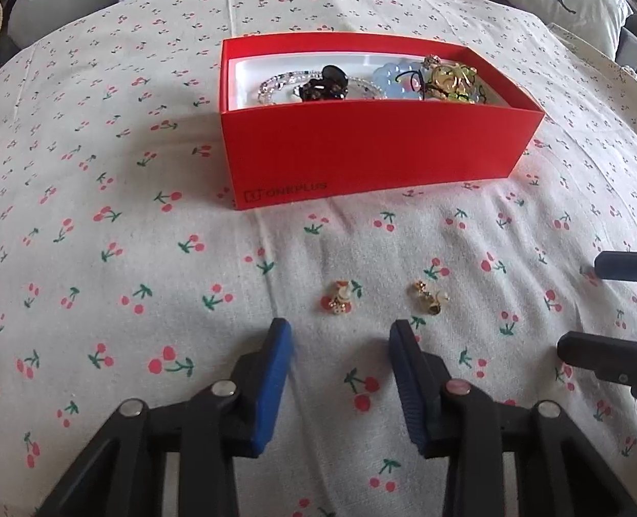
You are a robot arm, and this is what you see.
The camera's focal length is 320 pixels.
Q1. Determine whether pixel <496, 311> or pixel <537, 54> is closer to the camera.
A1. pixel <496, 311>

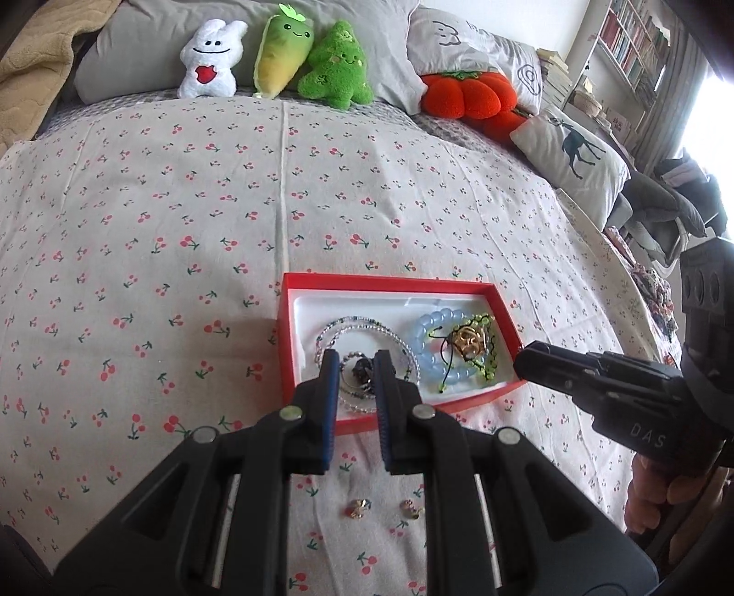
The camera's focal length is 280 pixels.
Q2. Determine whether pixel <434, 469> or pixel <193, 403> is closer to the camera.
A2. pixel <434, 469>

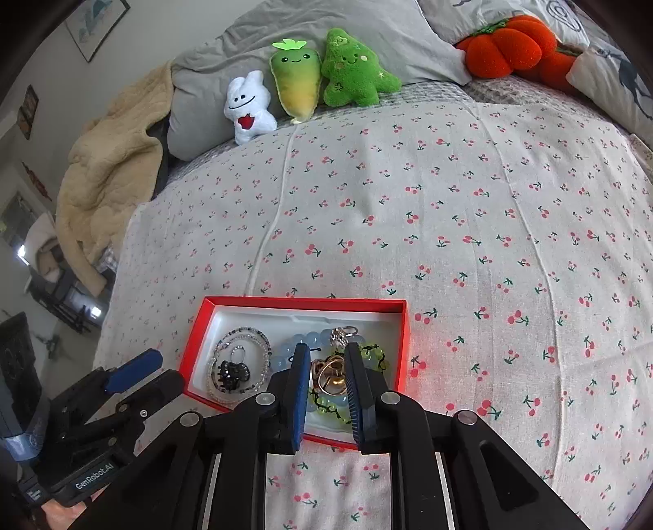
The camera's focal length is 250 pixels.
Q3. Determine whether pixel <364, 387> or pixel <474, 246> is closer to the camera.
A3. pixel <364, 387>

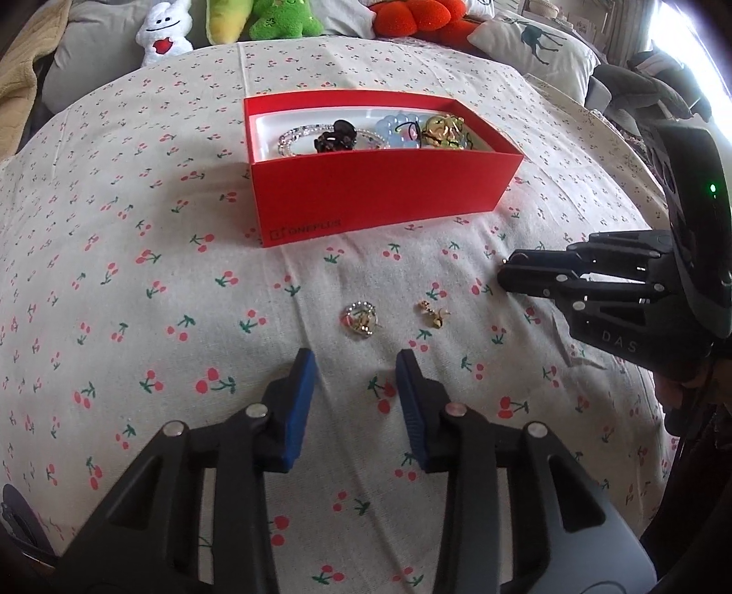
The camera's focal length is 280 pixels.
Q4. Determine whether pixel <561, 348> or pixel <535, 86> is closer to the camera.
A4. pixel <561, 348>

